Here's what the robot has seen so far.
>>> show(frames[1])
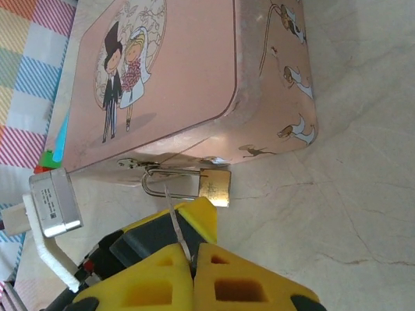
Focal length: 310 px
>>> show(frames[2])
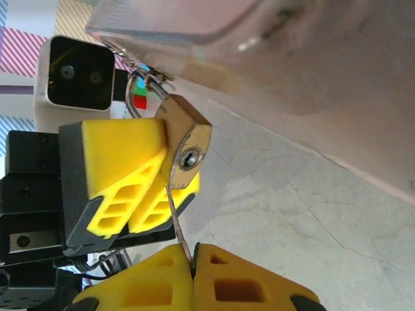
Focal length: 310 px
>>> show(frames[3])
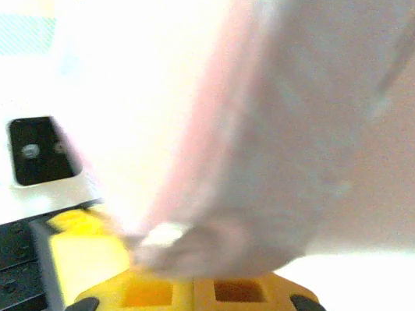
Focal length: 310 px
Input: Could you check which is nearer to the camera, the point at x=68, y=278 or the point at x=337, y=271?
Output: point at x=68, y=278
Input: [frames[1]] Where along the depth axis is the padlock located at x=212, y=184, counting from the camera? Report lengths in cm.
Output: 25.3
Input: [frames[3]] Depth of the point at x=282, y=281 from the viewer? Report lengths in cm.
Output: 7.0
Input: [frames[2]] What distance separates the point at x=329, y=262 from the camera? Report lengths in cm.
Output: 17.5
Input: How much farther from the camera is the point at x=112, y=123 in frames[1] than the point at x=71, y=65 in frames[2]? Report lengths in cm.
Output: 7.4
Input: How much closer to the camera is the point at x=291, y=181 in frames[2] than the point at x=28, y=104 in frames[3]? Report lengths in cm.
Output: 42.7
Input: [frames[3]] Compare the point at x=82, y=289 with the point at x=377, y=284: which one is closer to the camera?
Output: point at x=82, y=289
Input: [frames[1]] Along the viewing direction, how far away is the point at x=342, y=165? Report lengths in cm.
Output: 20.0
